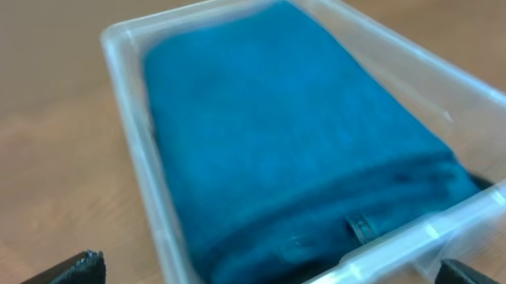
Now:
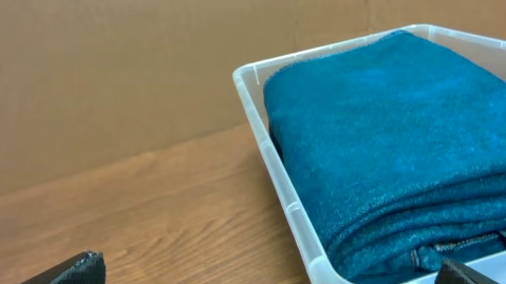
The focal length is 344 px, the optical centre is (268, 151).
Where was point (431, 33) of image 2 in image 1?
[310, 1]
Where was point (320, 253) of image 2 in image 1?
out of view
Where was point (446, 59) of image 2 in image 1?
[319, 41]
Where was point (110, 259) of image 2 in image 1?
out of view
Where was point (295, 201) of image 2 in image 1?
[163, 227]
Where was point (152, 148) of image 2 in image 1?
[19, 109]
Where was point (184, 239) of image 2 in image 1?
[67, 223]
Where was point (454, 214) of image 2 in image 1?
[307, 221]
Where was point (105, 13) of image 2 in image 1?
out of view
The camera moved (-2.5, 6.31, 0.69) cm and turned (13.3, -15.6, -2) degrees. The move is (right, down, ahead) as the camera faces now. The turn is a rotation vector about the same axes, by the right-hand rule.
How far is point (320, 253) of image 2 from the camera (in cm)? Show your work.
Same point in image 1: out of view, so can't triangulate
Depth by eye ≈ 15.0 cm
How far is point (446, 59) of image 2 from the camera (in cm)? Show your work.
Same point in image 1: (319, 41)
Lens distortion: small
With the camera's turn undone = (319, 41) rotated by (-13.3, 15.6, 2) degrees = (419, 123)
Parallax in y = 123 - 59 = 64 px
Pixels from centre = 123 - 151 = -28 px
Depth = (focal length × move down - pixels from centre × move ahead) / parallax = (344 × 6.31 - (-28) × 0.69) / 64 = (2170.64 - (-19.32)) / 64 = 2189.96 / 64 = 34.2 cm
